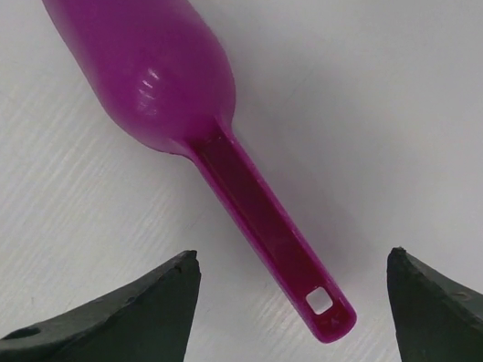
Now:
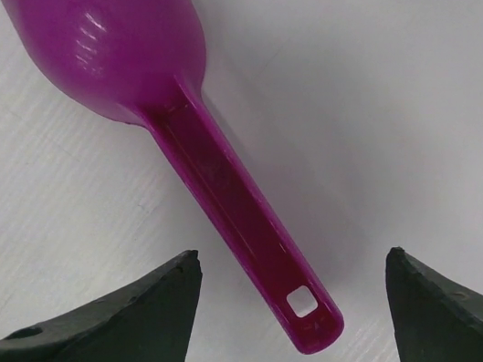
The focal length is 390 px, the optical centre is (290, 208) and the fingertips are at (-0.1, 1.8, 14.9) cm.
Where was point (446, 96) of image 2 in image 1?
[430, 119]
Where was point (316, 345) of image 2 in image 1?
[333, 336]
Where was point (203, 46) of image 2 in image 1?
[233, 89]
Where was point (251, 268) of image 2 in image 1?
[277, 273]
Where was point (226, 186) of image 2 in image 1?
[255, 201]
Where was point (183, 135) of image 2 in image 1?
[219, 161]
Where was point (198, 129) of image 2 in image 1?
[232, 156]
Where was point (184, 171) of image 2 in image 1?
[222, 191]
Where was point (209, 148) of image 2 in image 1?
[241, 171]
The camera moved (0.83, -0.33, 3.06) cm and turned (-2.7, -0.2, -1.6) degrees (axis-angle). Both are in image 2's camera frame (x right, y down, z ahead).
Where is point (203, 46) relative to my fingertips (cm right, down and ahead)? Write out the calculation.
Same point in image 1: (233, 89)
Lens distortion: small
Without the rotation = (233, 89) rotated by (2.7, 0.2, 1.6) degrees = (237, 67)
Disparity in x = 237 - 203 = 34 px
Pixels from centre = 237 - 290 = -53 px
Depth = (focal length × move right - pixels from centre × move ahead) / disparity = (390 × 0.83 - (-53) × 3.06) / 34 = (323.7 - (-162.18)) / 34 = 485.88 / 34 = 14.3 cm
Right of the camera = (x - centre x) × depth / focal length = (203 - 290) × 14.3 / 390 = -3.2 cm
Down from the camera = (y - centre y) × depth / focal length = (46 - 208) × 14.3 / 390 = -5.9 cm
Offset = (right, down, depth) - fingertips = (-3.2, -5.9, 14.3) - (-0.1, 1.8, 14.9) = (-3.1, -7.7, -0.6) cm
If I closed now, would that point be between the fingertips? no
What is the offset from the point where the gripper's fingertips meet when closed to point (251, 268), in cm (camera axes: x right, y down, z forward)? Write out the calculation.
Same point in image 1: (277, 273)
Lens distortion: small
Without the rotation = (277, 273) rotated by (2.7, 0.2, 1.6) degrees = (277, 254)
Disparity in x = 277 - 251 = 26 px
Pixels from centre = 277 - 290 = -13 px
Depth = (focal length × move right - pixels from centre × move ahead) / disparity = (390 × 0.83 - (-13) × 3.06) / 26 = (323.7 - (-39.78)) / 26 = 363.48 / 26 = 14.0 cm
Right of the camera = (x - centre x) × depth / focal length = (251 - 290) × 14.0 / 390 = -1.4 cm
Down from the camera = (y - centre y) × depth / focal length = (268 - 208) × 14.0 / 390 = 2.2 cm
Offset = (right, down, depth) - fingertips = (-1.4, 2.2, 14.0) - (-0.1, 1.8, 14.9) = (-1.3, 0.4, -0.9) cm
If I closed now, would that point be between the fingertips? yes
